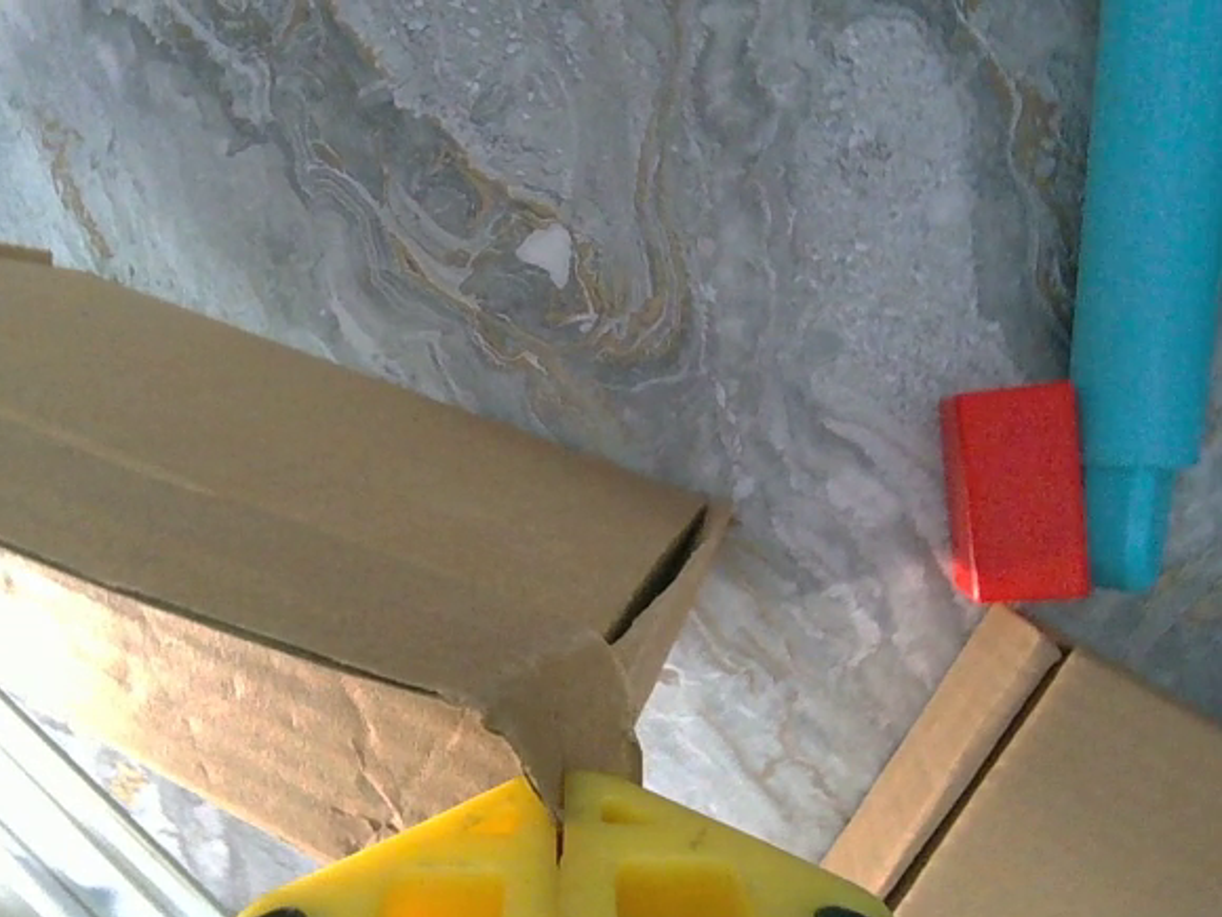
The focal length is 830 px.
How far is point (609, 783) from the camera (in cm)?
8.8
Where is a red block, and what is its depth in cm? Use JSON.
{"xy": [1014, 452], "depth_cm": 22.6}
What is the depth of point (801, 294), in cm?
26.5
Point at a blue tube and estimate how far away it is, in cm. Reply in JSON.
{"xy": [1145, 325], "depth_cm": 21.4}
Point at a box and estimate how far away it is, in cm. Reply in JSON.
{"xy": [1037, 833], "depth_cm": 20.7}
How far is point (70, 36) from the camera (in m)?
0.329
